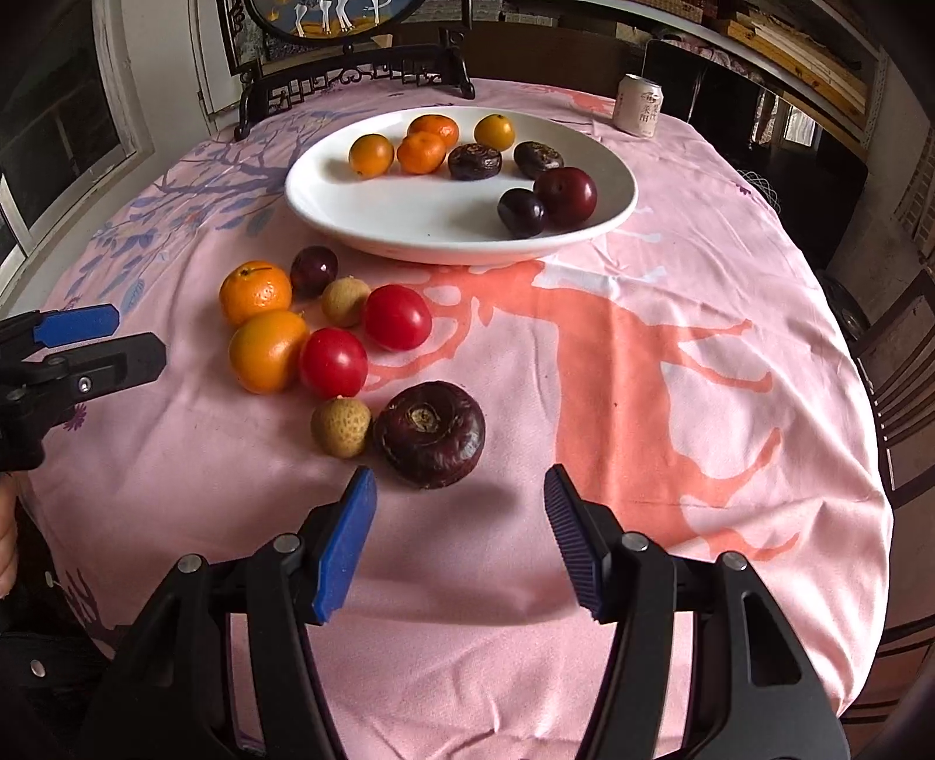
**Question:** What's the dark wrinkled fruit near <431, 433>'s width? Answer in mm. Tell me briefly.
**Answer:** I'd estimate 38 millimetres.

**Question:** Calculate the distance from the drink can near <639, 106> to the white plate near <409, 228>. Answer in mm. Tell me briefly.
**Answer:** Best guess: 403 millimetres.

**Question:** Which object has the greater depth, the drink can near <639, 106> or the dark plum near <314, 270>? Tell me briefly.
**Answer:** The drink can is the farther one.

